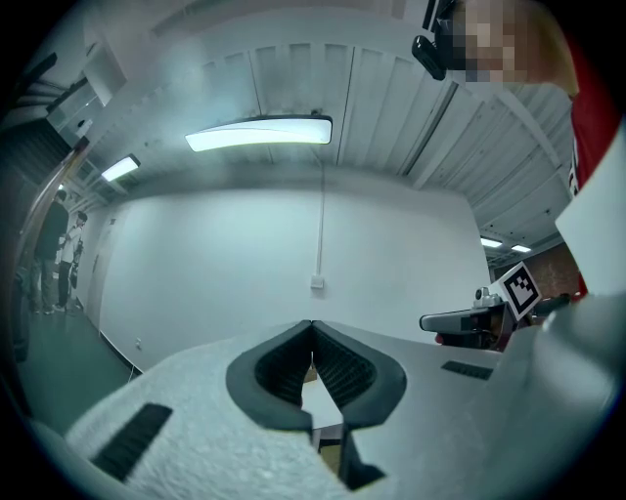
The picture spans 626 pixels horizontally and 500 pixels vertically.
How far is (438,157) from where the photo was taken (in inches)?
40.62

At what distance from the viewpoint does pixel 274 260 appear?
3.749ft

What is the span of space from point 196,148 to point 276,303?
1.494 metres

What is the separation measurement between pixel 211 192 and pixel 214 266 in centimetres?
89.1

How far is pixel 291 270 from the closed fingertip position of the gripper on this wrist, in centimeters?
102.5

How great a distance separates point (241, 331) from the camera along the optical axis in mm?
947

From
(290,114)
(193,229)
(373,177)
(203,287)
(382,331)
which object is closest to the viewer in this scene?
(290,114)

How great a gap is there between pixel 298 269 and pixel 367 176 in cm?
125.8

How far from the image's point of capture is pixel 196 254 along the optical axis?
1159mm

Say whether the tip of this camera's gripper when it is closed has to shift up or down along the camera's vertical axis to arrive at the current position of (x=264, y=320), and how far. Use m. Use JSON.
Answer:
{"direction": "down", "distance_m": 0.467}

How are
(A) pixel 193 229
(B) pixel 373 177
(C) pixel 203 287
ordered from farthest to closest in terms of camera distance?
(B) pixel 373 177, (A) pixel 193 229, (C) pixel 203 287

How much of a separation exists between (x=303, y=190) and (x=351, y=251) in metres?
0.755

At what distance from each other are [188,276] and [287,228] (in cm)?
101.4

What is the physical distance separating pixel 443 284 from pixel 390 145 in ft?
4.762

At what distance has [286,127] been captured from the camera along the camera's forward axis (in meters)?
0.841

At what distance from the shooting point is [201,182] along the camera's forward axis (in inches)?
58.51

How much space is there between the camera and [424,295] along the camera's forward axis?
1.043m

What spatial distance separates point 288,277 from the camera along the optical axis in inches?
43.04

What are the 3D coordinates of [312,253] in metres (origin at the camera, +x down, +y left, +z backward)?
(0.032, 0.009, -1.163)

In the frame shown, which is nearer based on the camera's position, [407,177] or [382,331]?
[382,331]

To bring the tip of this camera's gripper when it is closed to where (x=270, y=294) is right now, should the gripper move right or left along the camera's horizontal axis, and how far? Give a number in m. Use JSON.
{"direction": "left", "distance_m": 0.330}

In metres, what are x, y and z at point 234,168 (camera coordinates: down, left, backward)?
(-0.996, 0.973, -1.547)

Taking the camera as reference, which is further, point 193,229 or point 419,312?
point 193,229

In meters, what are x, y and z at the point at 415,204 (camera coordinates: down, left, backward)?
(-0.487, -1.099, -1.377)

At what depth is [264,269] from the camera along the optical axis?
1117 millimetres

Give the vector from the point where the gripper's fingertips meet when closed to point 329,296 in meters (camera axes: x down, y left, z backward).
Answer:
(0.292, -0.105, -0.936)

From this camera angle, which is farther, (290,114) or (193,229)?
(193,229)
